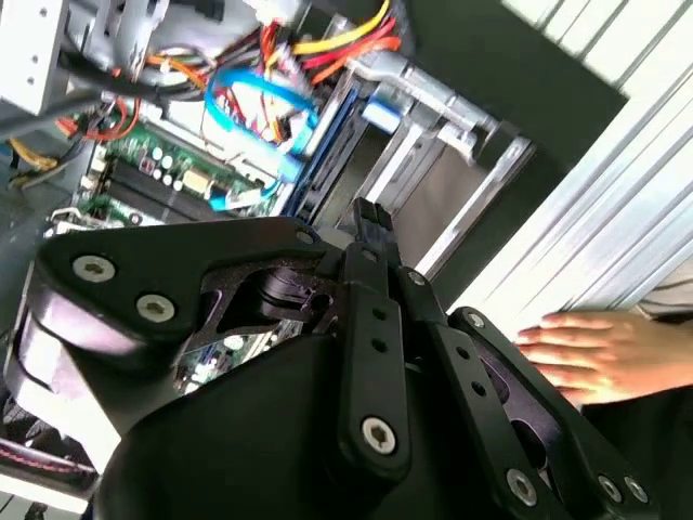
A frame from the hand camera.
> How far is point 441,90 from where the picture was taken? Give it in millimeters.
179 millimeters or so.
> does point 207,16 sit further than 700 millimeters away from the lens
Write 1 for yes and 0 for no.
0
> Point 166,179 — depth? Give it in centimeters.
I'd estimate 35.1 centimeters.
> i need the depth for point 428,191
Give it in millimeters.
Somewhere near 340 millimeters.
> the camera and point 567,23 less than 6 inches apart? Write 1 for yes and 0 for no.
0
